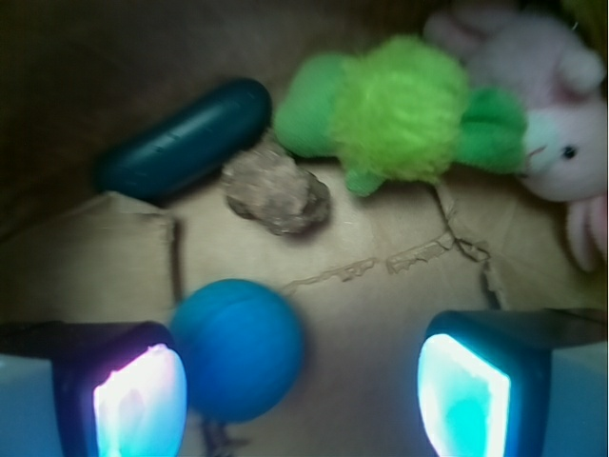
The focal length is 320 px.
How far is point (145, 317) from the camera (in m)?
0.117
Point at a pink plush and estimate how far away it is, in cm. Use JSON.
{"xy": [547, 105], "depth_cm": 8.3}
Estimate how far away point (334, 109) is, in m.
0.091
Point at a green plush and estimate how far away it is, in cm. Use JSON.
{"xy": [403, 110], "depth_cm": 7.8}
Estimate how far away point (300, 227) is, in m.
0.099
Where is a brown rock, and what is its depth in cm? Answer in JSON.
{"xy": [279, 187], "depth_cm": 9.6}
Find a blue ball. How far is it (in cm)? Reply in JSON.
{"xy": [238, 349], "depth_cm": 8.1}
